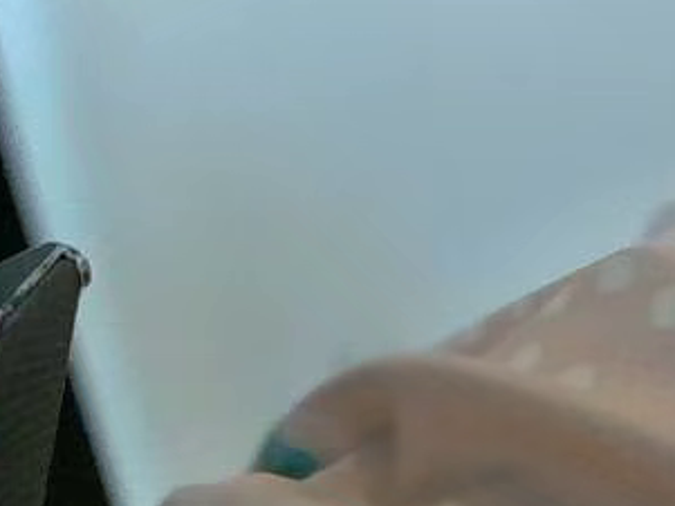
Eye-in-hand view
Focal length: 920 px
Work out how far the surface at (x=664, y=473) is from the surface at (x=70, y=274). In cm, please. A rough figure will do. Tell me briefly. Looks like 7 cm.
Distance of the surface at (x=39, y=444) from the lens in cm? A rough figure will do. Tell me briefly. 9 cm.
how far between the surface at (x=640, y=489) and the surface at (x=39, y=444)
In cm, please. A rough figure will do. Tell me briefly. About 6 cm.
Determine whether the surface at (x=664, y=473) is positioned at a distance of less than 4 cm from the camera. Yes or no? No.
